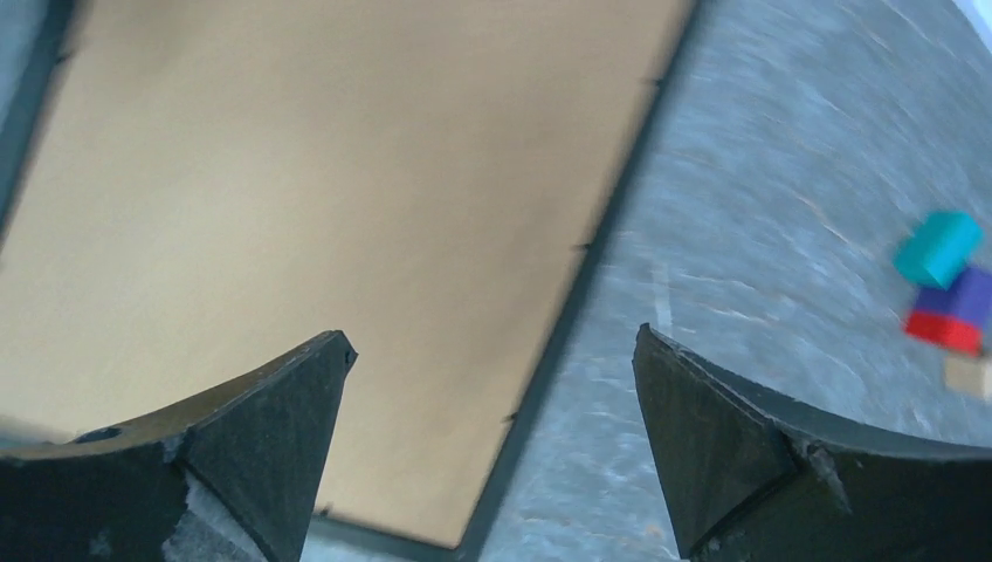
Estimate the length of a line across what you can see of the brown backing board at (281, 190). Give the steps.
True size ≈ 31.2 cm
Edge pixels: (48, 122), (571, 276)
Size in the image = √((571 - 48)² + (276 - 122)²) = 545 px
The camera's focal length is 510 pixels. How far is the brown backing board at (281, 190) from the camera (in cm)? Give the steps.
Depth = focal length · true size / size in the image = 510 · 31.2 / 545 = 29.2 cm
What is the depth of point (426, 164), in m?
0.31
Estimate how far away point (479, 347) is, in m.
0.33
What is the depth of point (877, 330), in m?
0.39
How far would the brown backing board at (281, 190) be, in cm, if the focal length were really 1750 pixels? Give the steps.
Depth = focal length · true size / size in the image = 1750 · 31.2 / 545 = 100.2 cm
